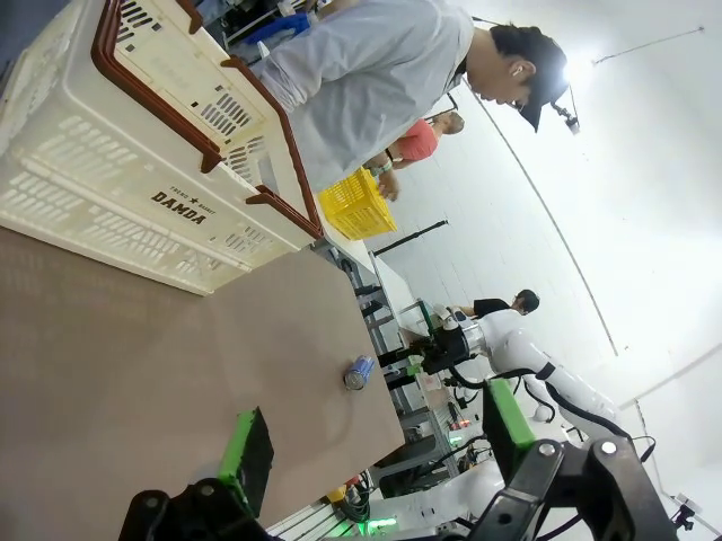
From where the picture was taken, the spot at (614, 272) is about 151 inches away.
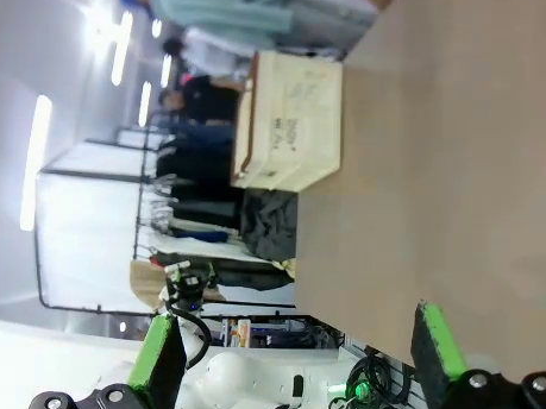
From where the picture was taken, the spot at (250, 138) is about 36 inches away.
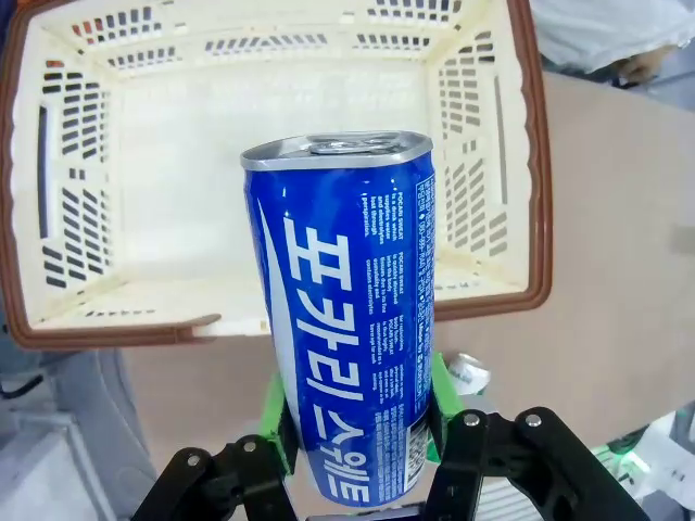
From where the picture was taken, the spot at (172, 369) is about 17 inches away.
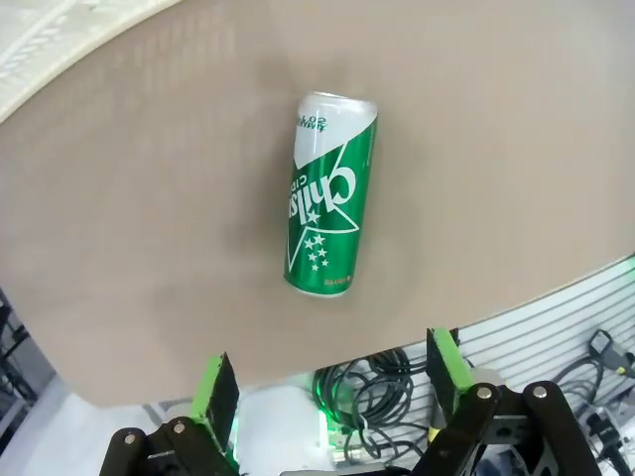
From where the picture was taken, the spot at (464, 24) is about 9 inches away.
